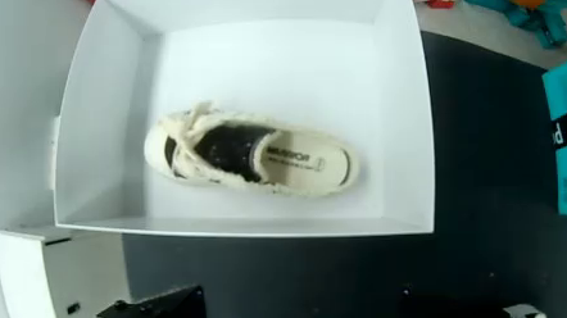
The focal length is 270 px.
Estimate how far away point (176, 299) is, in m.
0.091
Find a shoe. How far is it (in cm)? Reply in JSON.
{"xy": [198, 145], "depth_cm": 28.1}
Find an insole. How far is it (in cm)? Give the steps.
Position in the image: (307, 163)
Edges: (298, 189), (312, 137)
Apparent size = √((312 − 298)² + (189 − 137)²) = 54 px
True size ≈ 6.4 cm
Distance = focal length × true size ÷ apparent size = 270 × 6.4 ÷ 54 = 32.0 cm
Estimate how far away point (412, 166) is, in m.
0.245
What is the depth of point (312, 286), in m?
0.347
